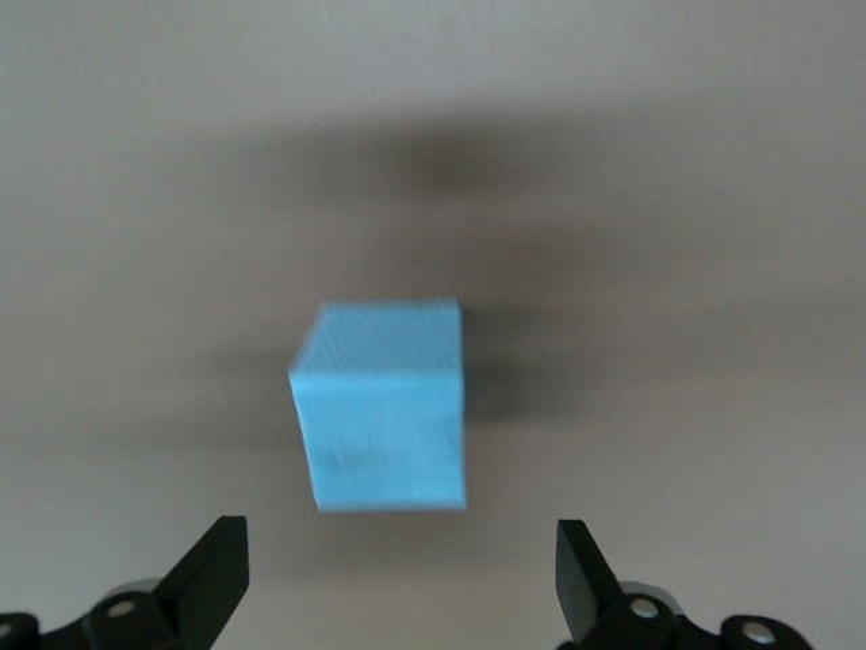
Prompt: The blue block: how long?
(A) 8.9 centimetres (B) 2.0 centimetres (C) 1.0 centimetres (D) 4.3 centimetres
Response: A

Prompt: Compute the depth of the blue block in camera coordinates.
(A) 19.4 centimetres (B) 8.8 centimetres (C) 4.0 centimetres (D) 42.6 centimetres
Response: A

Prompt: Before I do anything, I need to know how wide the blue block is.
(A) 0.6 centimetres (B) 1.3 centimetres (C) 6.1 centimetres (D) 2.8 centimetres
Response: C

